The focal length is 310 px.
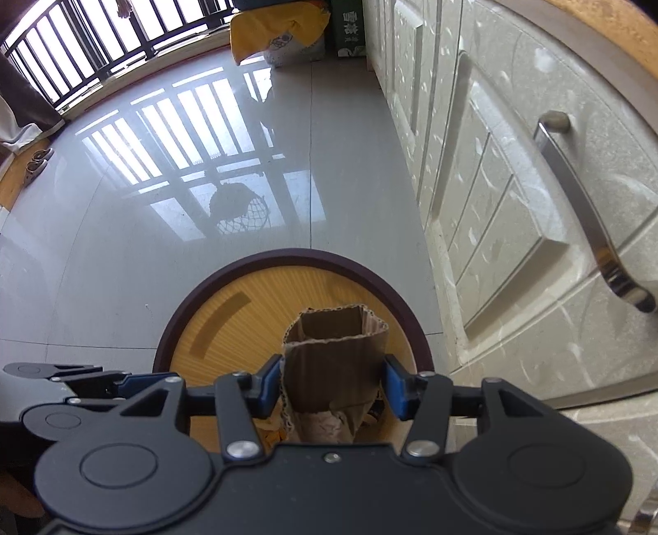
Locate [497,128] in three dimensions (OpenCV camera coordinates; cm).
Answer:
(11.8, -11.5, 18.1)

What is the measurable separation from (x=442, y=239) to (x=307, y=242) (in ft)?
0.945

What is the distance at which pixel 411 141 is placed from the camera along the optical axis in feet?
1.592

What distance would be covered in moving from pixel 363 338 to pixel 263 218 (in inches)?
22.37

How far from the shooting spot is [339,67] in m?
0.894

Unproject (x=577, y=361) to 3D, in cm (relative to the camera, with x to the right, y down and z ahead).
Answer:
(12.6, 4.0, 12.0)

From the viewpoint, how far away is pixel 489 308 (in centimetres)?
24.7

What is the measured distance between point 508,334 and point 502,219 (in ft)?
0.288

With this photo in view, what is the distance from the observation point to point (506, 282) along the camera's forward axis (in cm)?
20.9

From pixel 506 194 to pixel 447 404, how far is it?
0.176m

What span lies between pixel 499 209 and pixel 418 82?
283mm

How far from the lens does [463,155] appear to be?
0.259m

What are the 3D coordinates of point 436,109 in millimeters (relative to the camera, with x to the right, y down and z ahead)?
(119, -209, 307)

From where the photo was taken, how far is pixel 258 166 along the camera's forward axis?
70.9 centimetres

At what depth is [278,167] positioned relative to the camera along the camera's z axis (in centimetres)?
69.7

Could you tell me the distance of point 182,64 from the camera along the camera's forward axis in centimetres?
118.5

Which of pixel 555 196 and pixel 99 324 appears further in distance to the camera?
pixel 99 324

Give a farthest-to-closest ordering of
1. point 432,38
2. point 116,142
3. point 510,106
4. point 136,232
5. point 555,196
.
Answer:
1. point 116,142
2. point 136,232
3. point 432,38
4. point 510,106
5. point 555,196

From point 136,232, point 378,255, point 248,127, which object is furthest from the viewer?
point 248,127

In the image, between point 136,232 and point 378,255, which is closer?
point 378,255

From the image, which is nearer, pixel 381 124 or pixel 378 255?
pixel 378 255

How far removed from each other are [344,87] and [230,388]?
3.250ft

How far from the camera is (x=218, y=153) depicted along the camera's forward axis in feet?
2.488
